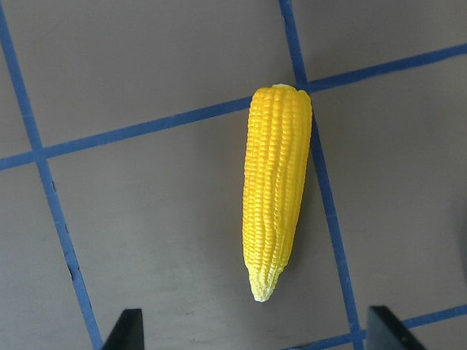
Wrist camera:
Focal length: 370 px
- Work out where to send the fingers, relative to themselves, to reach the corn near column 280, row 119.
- 3.1 cm to the right, 9.3 cm up and 12.8 cm forward in the hand's frame.
